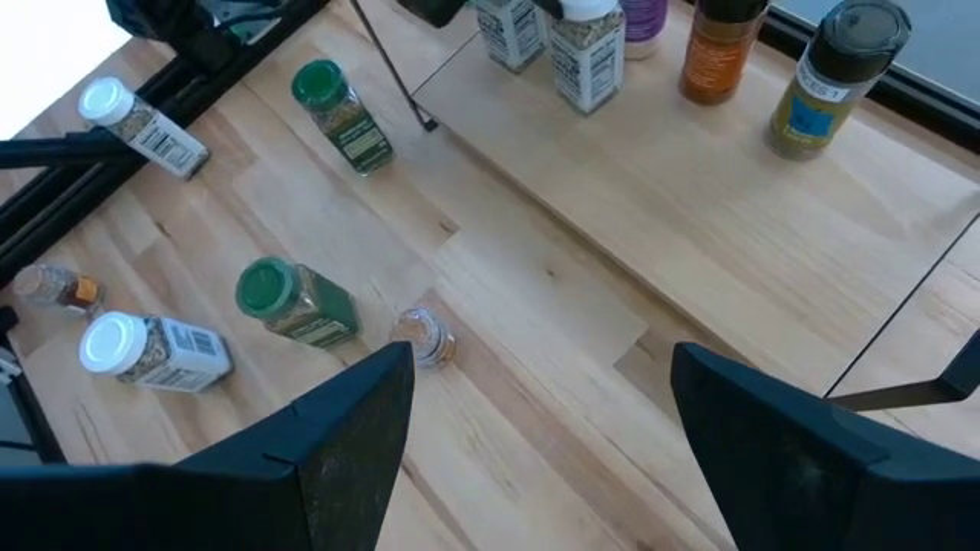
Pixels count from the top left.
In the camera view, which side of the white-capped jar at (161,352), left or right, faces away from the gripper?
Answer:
Left.
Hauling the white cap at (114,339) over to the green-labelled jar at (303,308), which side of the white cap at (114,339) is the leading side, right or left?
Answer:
Right.
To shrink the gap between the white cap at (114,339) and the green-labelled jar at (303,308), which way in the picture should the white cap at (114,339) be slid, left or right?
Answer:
Right.
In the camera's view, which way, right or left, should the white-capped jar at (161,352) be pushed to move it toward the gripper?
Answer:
Right.
